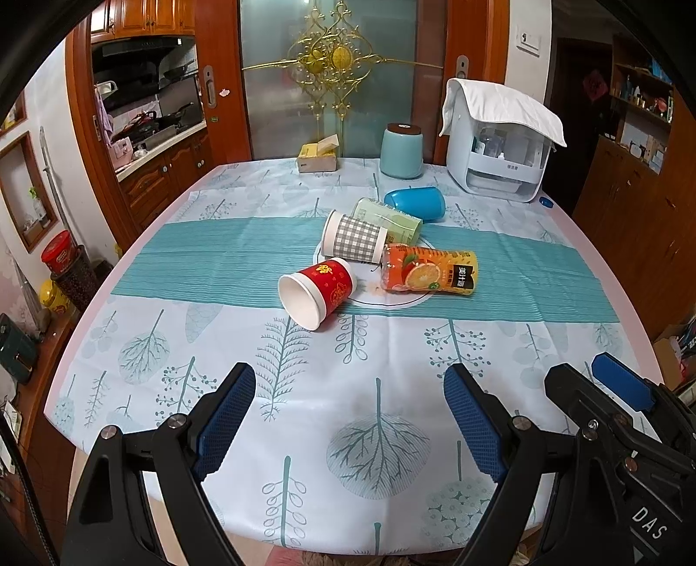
How far away from the viewer does the towel located at (500, 106) sit? Tell me briefly. -> Roughly 41.0 centimetres.
The blue cup located at (415, 203) — depth? Tell me briefly. -> 45.4 centimetres.
Which one is closer to the lens, the red paper cup located at (318, 291) or the pale green cup located at (388, 220), in this image? Tell me briefly. -> The red paper cup, it seems.
So how far away from us is the table located at (522, 261) in this picture? Answer in a sentence. -> The camera is 42.3 centimetres from the table located at (522, 261).
Estimate the distance between the camera and the yellow tissue box located at (318, 156). Tell me briefly. -> Around 63.1 centimetres.
